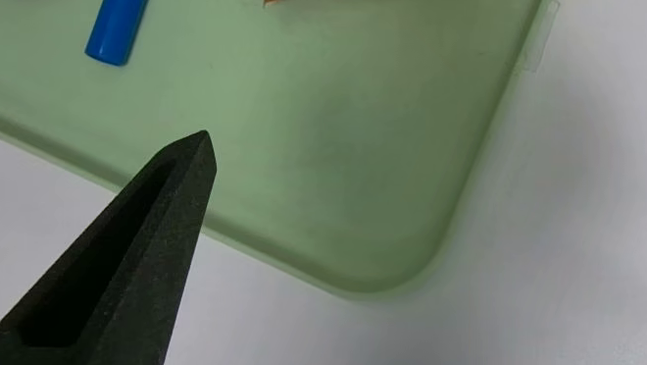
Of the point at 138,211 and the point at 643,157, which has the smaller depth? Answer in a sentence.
Looking at the point at 138,211 and the point at 643,157, what sits nearer the lens is the point at 138,211.
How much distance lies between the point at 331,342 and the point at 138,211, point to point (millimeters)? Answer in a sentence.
Between the point at 331,342 and the point at 138,211, the distance is 165 mm.
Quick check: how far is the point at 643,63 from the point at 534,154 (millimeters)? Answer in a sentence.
The straight-line distance between the point at 643,63 and the point at 534,154 is 55 mm.
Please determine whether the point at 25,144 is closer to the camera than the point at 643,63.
No
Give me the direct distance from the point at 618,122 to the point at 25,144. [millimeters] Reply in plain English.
Straight-line distance, the point at 618,122 to the point at 25,144: 256 mm.
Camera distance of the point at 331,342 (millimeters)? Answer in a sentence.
The point at 331,342 appears at a camera distance of 253 mm.
